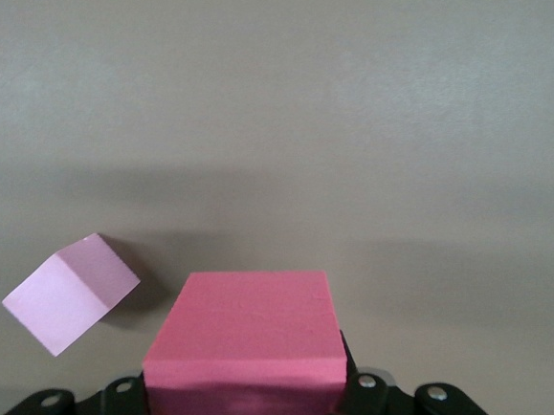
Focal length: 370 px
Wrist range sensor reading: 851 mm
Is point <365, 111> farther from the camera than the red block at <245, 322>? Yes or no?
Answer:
Yes
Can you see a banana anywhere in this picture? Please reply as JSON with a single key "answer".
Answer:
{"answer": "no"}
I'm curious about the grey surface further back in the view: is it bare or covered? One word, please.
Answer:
Bare
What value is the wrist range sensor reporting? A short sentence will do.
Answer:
The wrist range sensor reads 851 mm.
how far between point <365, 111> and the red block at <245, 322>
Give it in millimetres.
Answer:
225
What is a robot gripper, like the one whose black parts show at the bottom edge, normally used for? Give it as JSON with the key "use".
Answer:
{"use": "grasping and moving objects"}
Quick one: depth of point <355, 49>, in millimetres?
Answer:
289
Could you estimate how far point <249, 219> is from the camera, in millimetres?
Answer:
320
